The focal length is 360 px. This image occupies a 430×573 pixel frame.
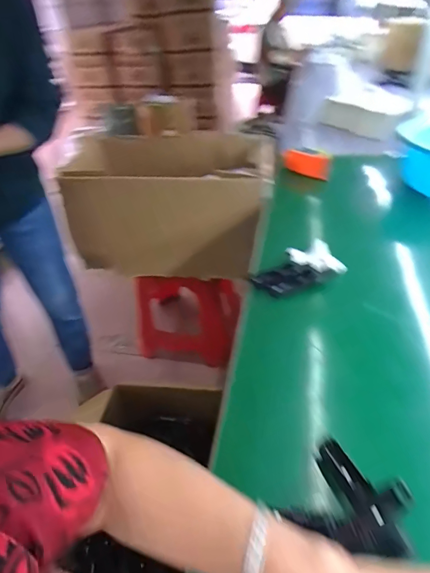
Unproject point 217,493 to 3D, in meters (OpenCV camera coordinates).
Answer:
(0.002, 0.165, 0.284)

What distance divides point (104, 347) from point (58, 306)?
52.3cm

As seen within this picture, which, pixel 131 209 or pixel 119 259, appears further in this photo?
pixel 119 259

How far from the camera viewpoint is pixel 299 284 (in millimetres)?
647

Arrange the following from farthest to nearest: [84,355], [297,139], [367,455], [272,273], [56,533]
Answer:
[297,139] → [84,355] → [272,273] → [367,455] → [56,533]

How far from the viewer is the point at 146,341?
1.622 metres

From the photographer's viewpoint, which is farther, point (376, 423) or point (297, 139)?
point (297, 139)

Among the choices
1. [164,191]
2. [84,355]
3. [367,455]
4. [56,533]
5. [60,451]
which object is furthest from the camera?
[84,355]

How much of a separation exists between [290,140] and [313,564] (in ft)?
5.353

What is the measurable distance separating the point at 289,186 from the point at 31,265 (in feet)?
2.759

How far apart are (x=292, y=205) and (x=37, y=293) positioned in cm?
88.5

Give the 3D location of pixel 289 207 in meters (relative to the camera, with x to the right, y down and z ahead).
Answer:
(0.257, -0.272, 1.234)

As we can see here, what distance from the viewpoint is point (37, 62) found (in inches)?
25.89

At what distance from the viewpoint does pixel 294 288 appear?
64.9 cm

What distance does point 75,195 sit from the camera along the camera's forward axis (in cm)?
111.3

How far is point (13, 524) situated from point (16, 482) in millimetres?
23

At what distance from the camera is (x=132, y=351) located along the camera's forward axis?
5.371ft

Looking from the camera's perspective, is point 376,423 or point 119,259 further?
point 119,259

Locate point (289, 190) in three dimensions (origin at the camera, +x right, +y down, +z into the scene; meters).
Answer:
(0.249, -0.320, 1.189)

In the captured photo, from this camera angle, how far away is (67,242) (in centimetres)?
123.4

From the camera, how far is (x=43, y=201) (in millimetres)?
883

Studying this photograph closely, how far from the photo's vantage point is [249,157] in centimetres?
124.8

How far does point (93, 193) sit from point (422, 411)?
1010 millimetres
